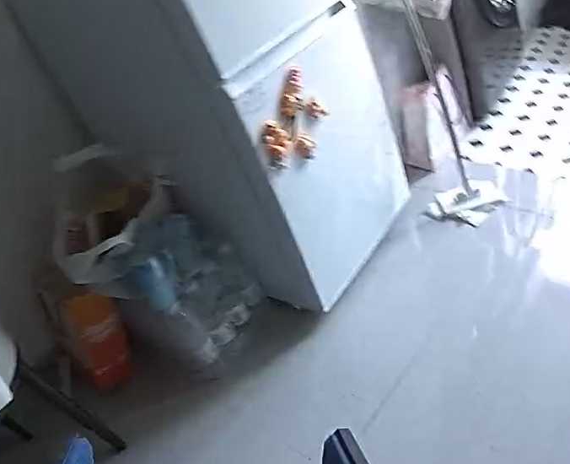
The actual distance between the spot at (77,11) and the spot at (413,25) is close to 775 millimetres.
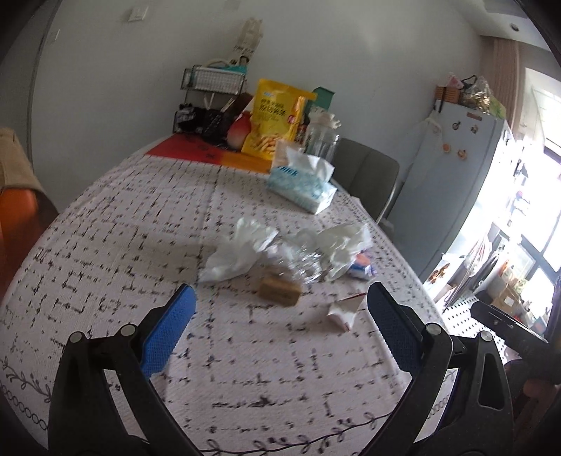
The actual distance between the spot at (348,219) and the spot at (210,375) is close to 454 millimetres.
